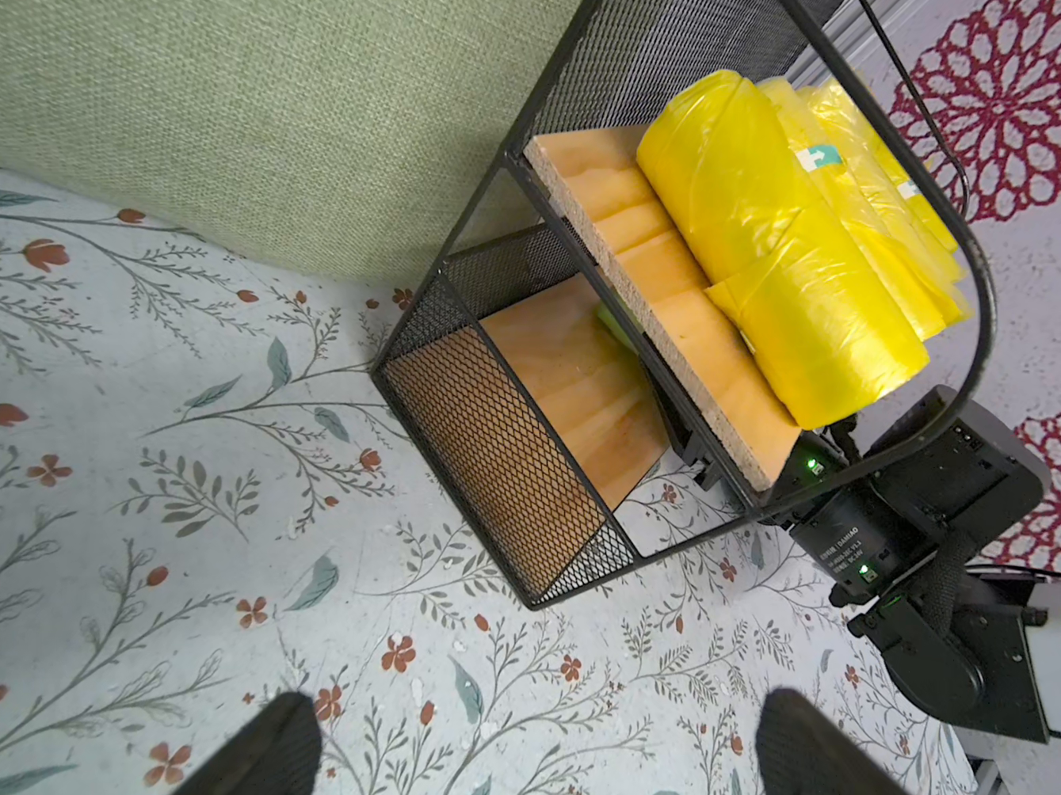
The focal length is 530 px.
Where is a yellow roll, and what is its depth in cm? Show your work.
Location: (803, 294)
Endpoints: (674, 97), (869, 403)
Size in pixels = sqrt((869 - 674)^2 + (403 - 97)^2) = 363 px
Real size: about 13.0 cm
Depth = focal length * real size / size in pixels = 530 * 13.0 / 363 = 19.0 cm
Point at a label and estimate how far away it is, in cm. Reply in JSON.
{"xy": [823, 159], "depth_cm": 24.0}
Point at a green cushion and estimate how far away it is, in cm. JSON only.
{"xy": [284, 96], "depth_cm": 19.5}
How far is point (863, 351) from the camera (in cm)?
19.2
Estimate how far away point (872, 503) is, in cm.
30.7
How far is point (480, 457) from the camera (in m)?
0.268
